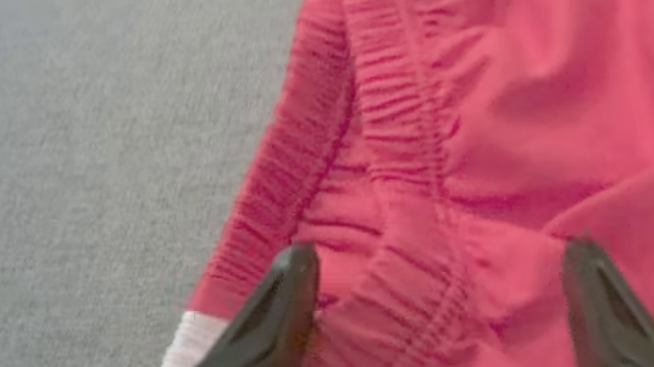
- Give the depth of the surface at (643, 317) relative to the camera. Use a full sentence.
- The camera sees the surface at (643, 317) at a depth of 3.1in.
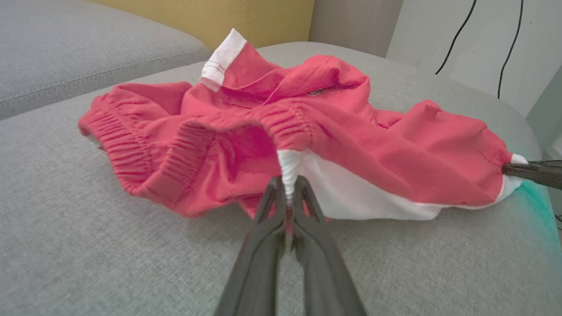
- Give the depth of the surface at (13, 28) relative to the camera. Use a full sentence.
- The camera sees the surface at (13, 28) at a depth of 17.9in.
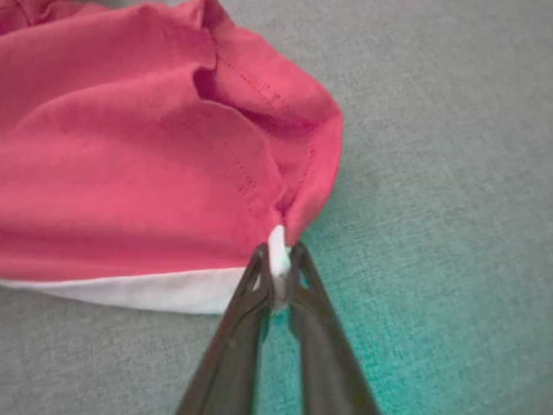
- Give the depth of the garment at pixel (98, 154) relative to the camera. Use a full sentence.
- The camera sees the garment at pixel (98, 154) at a depth of 4.3in.
